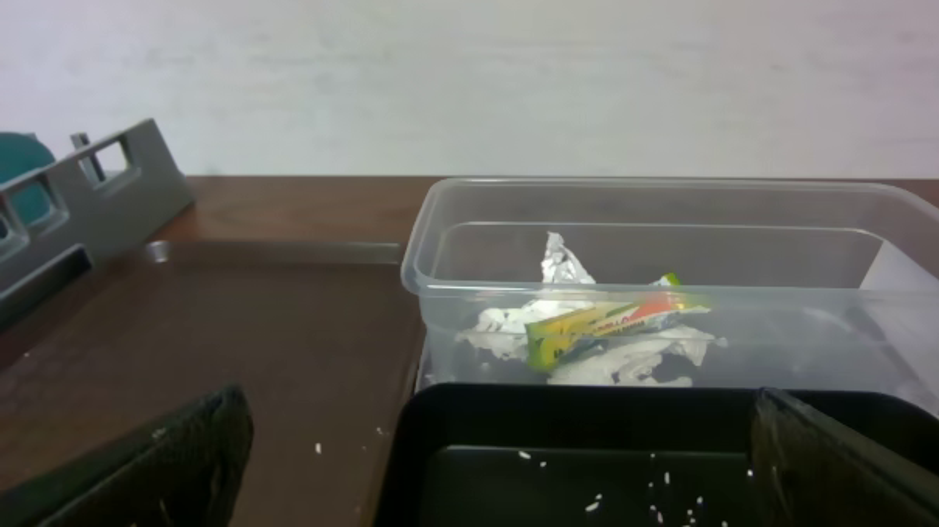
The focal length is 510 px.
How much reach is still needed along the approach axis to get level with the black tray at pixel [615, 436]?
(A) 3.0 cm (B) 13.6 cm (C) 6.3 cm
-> B
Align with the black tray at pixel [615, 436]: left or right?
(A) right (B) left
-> A
